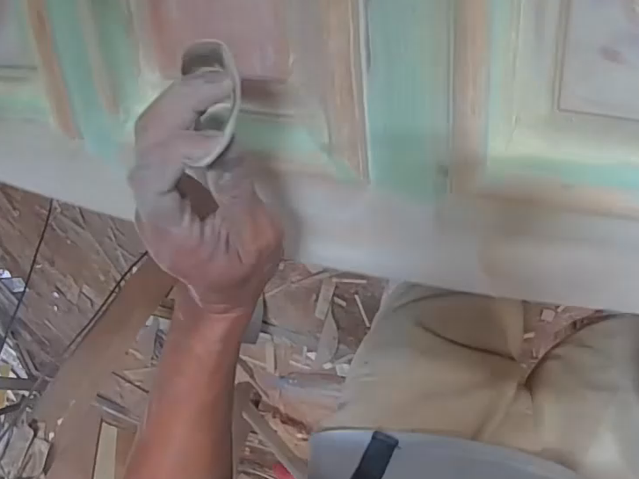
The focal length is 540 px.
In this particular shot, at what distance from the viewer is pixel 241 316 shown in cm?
35.9

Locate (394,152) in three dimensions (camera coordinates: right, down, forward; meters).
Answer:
(0.045, -0.053, 0.324)

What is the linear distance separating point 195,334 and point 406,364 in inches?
10.22

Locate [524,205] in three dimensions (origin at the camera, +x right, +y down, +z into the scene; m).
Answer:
(0.119, -0.019, 0.299)

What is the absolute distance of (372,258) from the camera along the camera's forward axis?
0.395 meters

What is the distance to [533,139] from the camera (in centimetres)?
29.4

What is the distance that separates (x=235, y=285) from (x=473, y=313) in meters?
0.354

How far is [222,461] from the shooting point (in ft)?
1.308

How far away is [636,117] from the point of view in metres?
0.254

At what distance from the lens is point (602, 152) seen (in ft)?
0.918

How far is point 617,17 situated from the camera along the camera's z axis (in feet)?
0.733

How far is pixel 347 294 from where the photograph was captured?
1.734m

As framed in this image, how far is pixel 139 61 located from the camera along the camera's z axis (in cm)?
37.2

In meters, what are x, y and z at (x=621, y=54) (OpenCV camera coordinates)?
(0.153, -0.095, 0.235)
